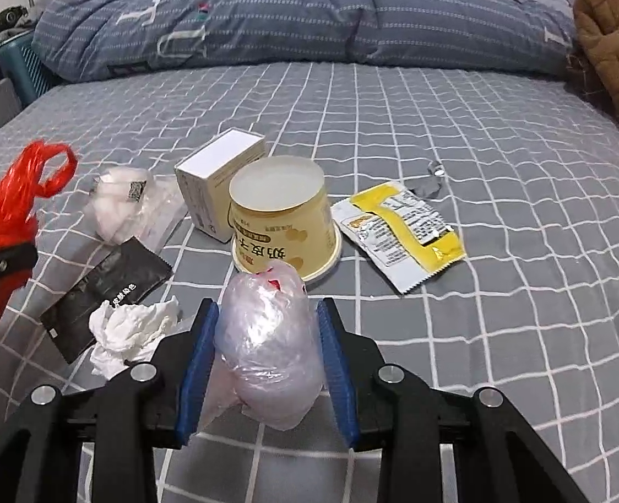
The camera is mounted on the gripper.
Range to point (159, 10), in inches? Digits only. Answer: 25.0
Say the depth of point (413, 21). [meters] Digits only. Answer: 0.584
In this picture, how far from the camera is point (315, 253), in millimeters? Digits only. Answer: 234
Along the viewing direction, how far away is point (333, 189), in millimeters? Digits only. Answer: 325
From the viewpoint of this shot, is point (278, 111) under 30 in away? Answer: Yes.
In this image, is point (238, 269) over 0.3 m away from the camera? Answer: No.
